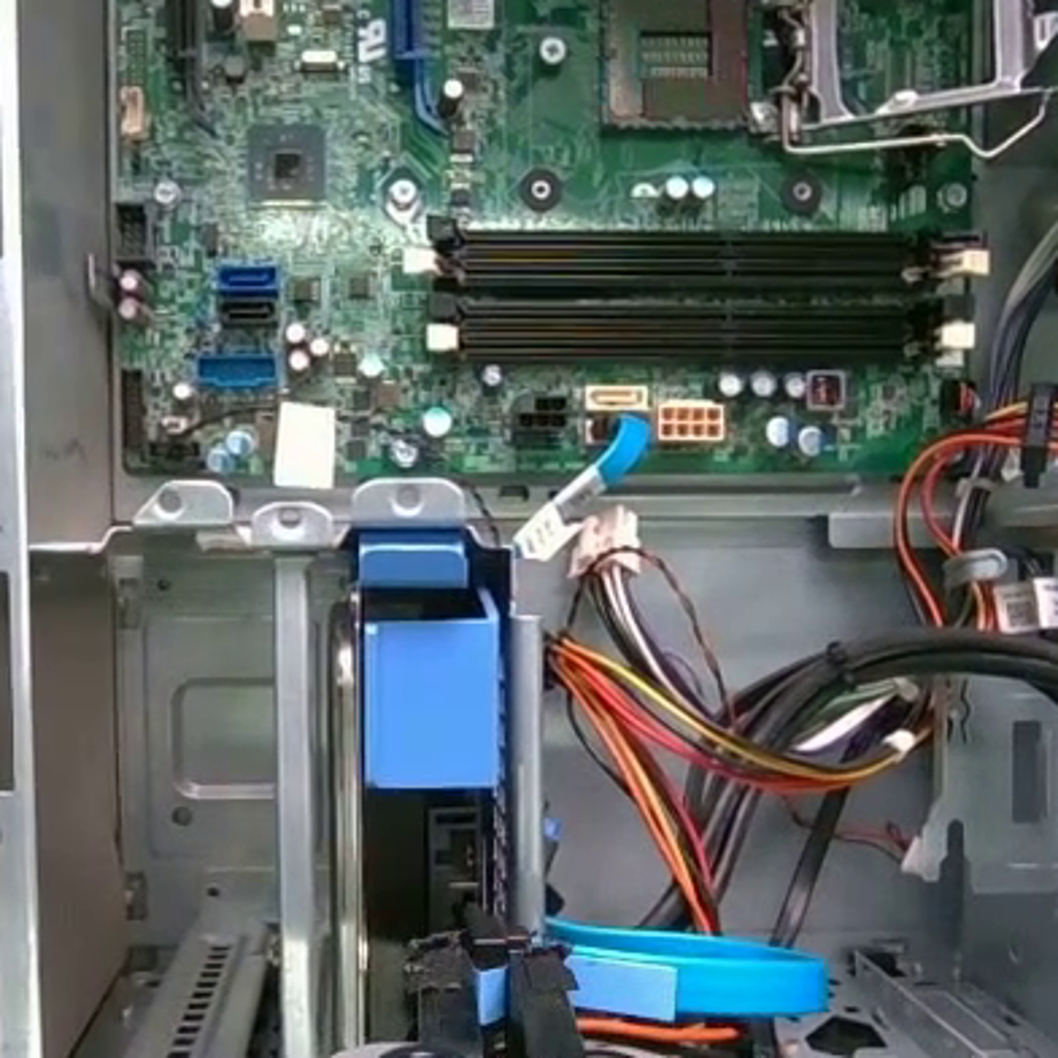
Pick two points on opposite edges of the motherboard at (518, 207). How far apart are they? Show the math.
True size ≈ 24.3 cm
Endpoints: (114, 207), (970, 207)
Apparent size = 970 − 114 = 856 px
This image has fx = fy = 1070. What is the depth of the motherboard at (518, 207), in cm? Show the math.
Depth = focal length × true size ÷ apparent size = 1070 × 24.3 ÷ 856 = 30.4 cm
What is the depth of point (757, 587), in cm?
32.0
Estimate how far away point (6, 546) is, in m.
0.15
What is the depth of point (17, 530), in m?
0.15
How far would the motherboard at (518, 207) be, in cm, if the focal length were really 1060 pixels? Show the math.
Depth = focal length × true size ÷ apparent size = 1060 × 24.3 ÷ 856 = 30.1 cm
